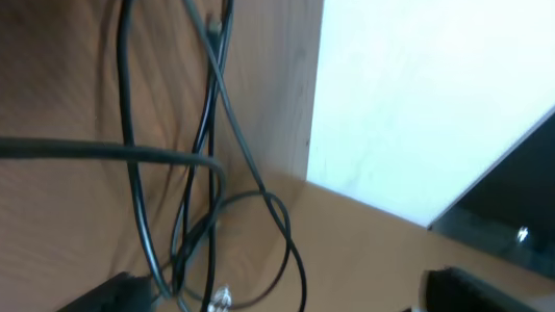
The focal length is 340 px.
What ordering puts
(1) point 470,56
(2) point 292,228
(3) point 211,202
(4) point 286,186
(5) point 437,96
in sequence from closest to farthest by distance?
(3) point 211,202 → (1) point 470,56 → (5) point 437,96 → (4) point 286,186 → (2) point 292,228

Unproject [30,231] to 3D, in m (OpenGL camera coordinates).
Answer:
(-0.126, -0.039, -0.173)

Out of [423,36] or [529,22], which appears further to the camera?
[423,36]

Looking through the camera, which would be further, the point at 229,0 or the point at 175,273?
the point at 175,273

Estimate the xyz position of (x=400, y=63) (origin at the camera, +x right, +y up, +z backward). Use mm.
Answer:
(197, 148, -541)

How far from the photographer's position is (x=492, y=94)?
1.688ft

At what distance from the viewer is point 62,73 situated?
0.158 meters

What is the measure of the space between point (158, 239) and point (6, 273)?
13.6 cm

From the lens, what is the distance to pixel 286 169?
67.7 centimetres

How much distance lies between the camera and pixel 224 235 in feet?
1.549

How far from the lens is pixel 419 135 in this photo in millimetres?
651

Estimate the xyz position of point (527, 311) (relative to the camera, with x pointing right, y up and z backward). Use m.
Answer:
(0.048, -0.030, -0.062)

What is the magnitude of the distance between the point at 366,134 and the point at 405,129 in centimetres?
8.6

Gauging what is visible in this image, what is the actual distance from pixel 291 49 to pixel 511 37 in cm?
29.1

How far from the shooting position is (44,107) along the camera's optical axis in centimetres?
15.5

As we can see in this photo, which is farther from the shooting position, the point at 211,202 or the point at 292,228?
the point at 292,228

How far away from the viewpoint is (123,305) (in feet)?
0.283

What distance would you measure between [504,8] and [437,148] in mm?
296

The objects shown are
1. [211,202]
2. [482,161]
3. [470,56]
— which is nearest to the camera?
[211,202]

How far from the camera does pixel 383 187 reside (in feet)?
2.772

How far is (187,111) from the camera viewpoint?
10.50 inches

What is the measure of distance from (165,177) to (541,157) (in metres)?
0.669

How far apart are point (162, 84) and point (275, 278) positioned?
708 millimetres
